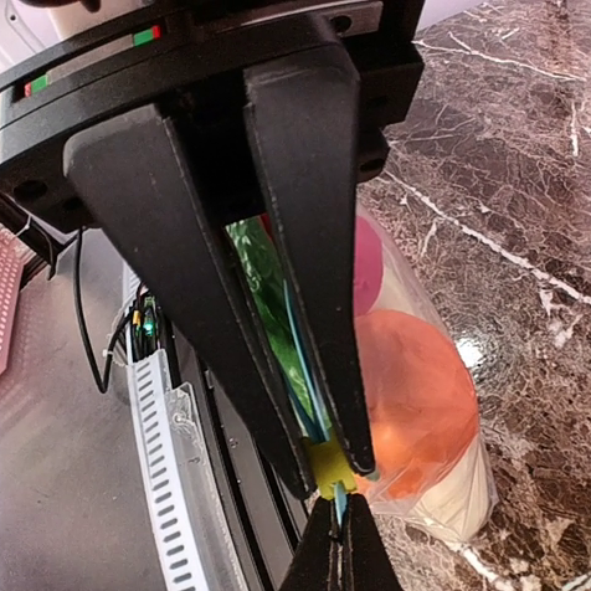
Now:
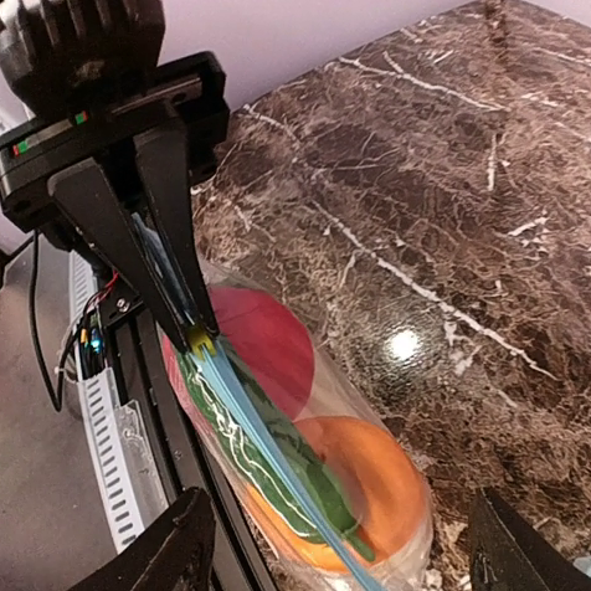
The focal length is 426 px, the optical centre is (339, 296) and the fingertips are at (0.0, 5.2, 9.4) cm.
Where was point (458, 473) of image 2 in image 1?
[562, 460]
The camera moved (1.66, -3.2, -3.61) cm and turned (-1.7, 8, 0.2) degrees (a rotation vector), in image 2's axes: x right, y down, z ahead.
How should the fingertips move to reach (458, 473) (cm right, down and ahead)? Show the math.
Match in image 1: (562, 460)
Lens distortion: too large to triangulate
Depth ≈ 25.7 cm
Right of the camera ≈ 7.8 cm
Down from the camera ≈ 11.7 cm
From the fingertips = (right, down, depth) - fingertips = (7.8, 11.7, 25.7) - (0.0, 5.2, 9.4) = (7.8, 6.5, 16.3) cm
Between the fingers? no
